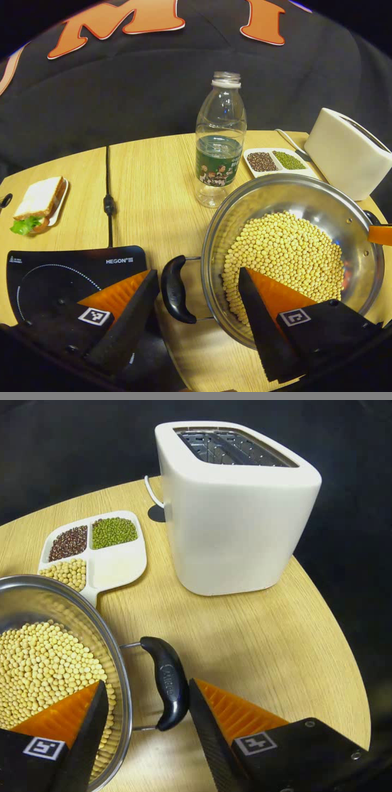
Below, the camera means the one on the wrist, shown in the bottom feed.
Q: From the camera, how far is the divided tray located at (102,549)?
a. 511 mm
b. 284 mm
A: b
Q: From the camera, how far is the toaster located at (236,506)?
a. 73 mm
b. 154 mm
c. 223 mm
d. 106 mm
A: b
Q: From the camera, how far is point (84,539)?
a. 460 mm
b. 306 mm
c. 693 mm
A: b
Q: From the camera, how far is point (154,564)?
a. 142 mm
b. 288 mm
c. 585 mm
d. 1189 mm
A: b
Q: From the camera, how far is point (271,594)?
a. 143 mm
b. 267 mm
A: b
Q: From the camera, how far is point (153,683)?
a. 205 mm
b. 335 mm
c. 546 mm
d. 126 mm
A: a
